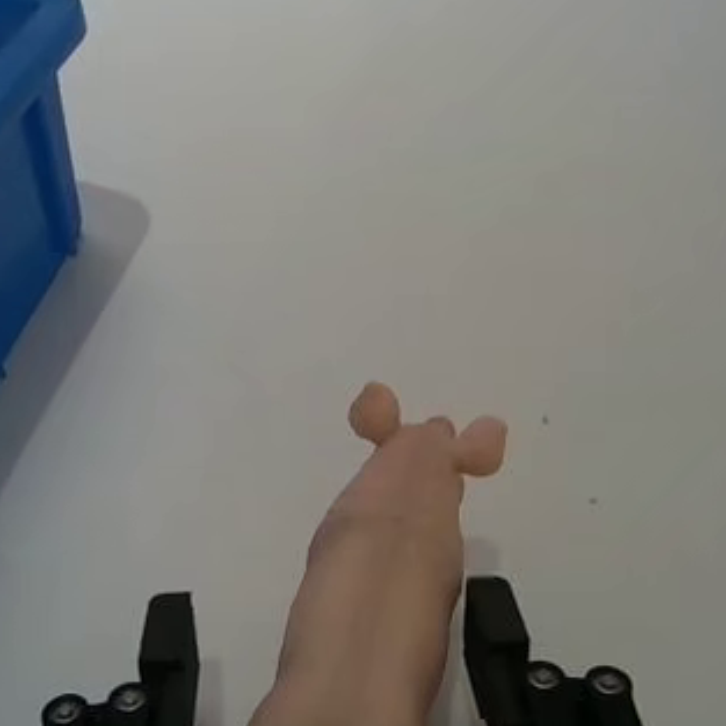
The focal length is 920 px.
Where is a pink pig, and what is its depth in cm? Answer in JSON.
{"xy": [388, 525], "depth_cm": 16.0}
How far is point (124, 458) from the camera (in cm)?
22.2
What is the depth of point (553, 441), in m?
0.231
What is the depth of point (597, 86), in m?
0.329
